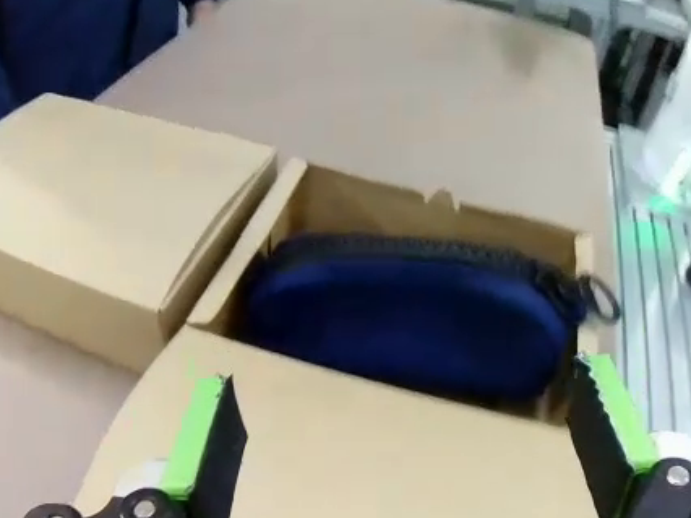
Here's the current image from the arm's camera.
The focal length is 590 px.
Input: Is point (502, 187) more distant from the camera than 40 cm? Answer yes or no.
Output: Yes
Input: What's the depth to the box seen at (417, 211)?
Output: 46.2 cm
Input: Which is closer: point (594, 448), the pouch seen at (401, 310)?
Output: Point (594, 448)
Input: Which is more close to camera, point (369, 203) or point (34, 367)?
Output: Point (34, 367)
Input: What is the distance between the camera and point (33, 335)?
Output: 40.4 cm
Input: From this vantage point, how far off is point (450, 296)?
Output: 35.0 cm
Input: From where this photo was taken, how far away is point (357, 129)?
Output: 63.5 cm
